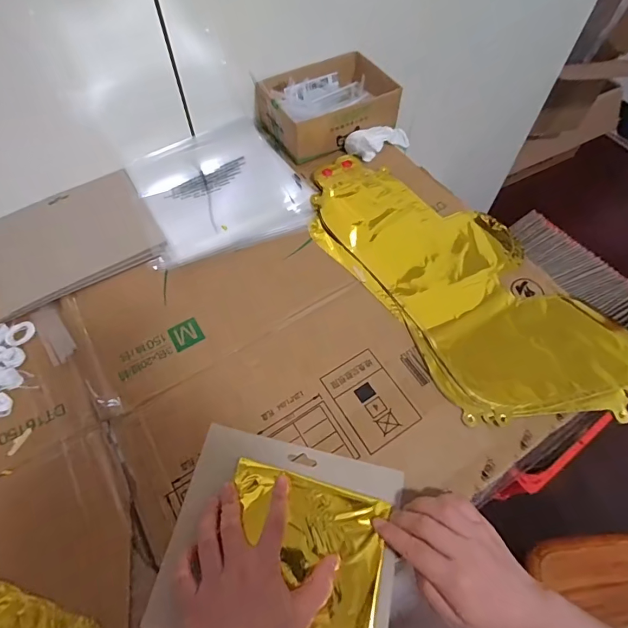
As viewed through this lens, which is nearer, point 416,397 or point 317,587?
point 317,587

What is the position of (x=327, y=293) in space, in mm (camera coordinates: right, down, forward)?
(15, -25, 501)

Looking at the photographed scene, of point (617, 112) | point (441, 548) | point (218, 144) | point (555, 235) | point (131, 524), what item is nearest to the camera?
point (441, 548)

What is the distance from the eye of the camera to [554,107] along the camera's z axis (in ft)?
4.54

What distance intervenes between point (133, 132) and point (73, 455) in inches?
16.94

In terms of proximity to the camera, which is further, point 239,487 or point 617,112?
point 617,112

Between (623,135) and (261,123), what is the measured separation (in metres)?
1.76

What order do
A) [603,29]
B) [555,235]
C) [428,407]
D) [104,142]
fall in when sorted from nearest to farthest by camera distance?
[428,407] → [104,142] → [555,235] → [603,29]

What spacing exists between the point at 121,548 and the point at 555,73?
4.534 ft

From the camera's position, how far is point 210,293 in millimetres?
500

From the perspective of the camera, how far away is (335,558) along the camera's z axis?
0.37 meters

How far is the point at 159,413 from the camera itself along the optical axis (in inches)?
16.98

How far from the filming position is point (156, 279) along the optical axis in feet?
1.66

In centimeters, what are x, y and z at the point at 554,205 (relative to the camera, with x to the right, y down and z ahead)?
(111.8, -51.1, 196.3)

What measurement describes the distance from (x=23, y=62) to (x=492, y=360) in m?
0.61

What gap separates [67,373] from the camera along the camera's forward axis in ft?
1.48

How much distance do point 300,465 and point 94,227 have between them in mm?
405

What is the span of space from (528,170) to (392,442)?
1.89m

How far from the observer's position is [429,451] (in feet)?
1.39

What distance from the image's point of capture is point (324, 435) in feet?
1.40

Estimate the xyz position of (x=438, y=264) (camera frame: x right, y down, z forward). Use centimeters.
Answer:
(15.1, -6.1, 51.4)

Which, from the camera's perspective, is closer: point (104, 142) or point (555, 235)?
point (104, 142)

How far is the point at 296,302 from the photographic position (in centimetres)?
49.4
